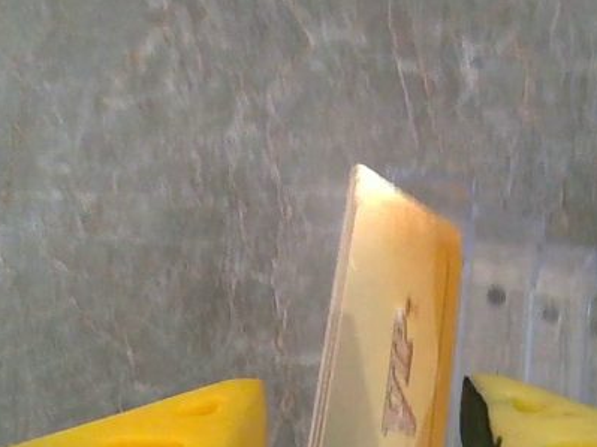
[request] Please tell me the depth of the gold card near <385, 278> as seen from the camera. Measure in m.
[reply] 0.140 m.
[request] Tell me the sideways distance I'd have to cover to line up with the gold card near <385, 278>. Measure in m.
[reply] Right: 0.007 m.
